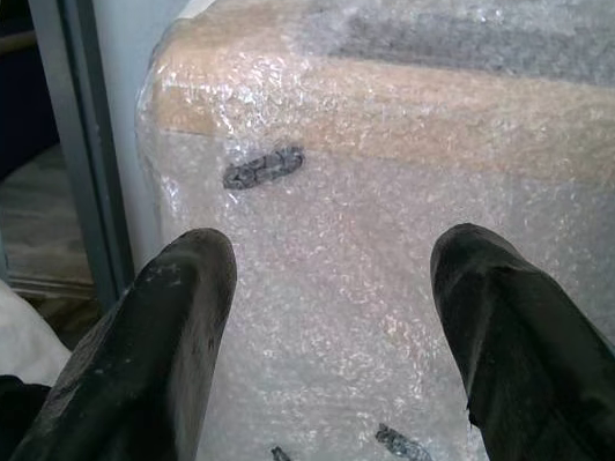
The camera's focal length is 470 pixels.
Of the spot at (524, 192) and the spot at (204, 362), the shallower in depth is the spot at (204, 362).
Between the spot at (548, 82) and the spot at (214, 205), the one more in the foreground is the spot at (548, 82).
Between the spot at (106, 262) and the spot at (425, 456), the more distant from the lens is the spot at (106, 262).
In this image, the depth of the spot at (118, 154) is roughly thirty-five inches.
